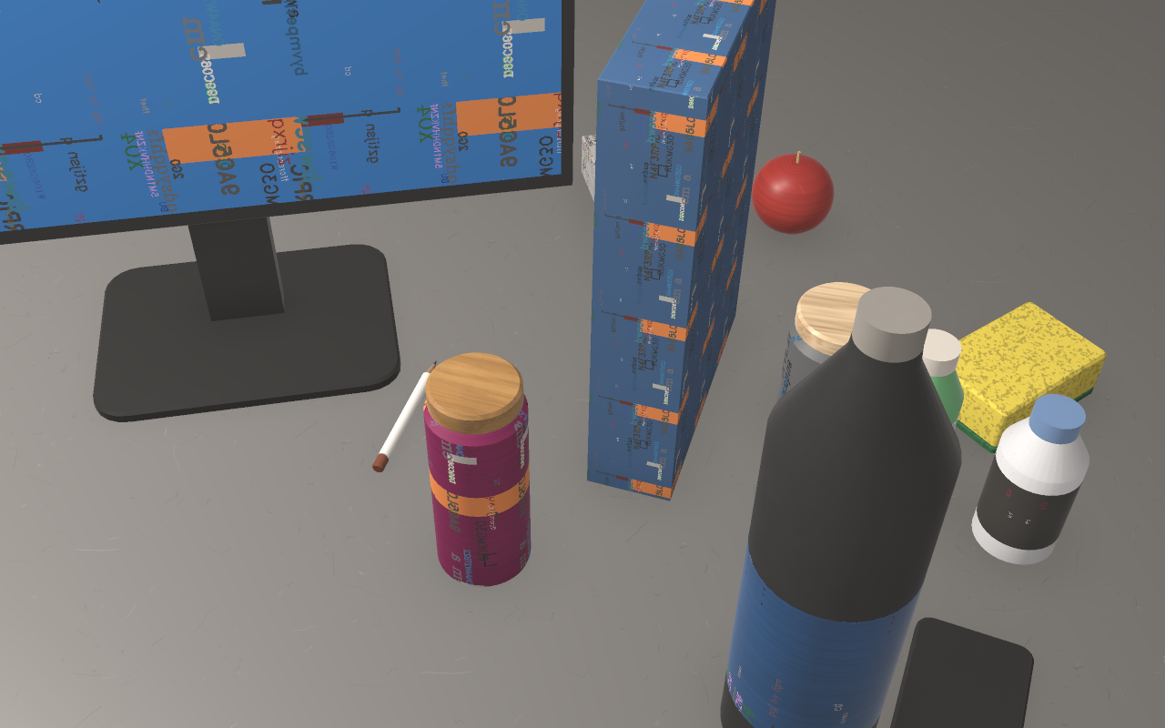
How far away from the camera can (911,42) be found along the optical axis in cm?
131.8

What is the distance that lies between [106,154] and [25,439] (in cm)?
21.1

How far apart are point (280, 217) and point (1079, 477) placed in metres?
0.670

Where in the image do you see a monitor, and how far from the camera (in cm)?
(257, 149), 86.0 cm

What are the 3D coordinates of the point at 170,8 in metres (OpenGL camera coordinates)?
(-0.255, 0.220, -0.781)

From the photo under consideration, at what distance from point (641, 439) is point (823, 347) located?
13.4 cm

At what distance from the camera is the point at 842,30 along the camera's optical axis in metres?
1.334

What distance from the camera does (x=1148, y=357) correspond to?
96.5 cm

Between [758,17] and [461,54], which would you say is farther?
[461,54]

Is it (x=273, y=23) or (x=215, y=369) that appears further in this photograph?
(x=215, y=369)

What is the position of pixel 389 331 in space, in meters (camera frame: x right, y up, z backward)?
(-0.147, 0.025, -0.958)

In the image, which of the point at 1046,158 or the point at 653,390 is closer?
the point at 653,390

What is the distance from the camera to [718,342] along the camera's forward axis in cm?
92.0

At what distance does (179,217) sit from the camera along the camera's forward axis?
2.900 feet

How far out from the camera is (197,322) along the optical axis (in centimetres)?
96.2

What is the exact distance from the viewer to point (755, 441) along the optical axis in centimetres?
89.3

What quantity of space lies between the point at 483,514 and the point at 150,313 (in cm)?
37.7

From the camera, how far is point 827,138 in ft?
3.874
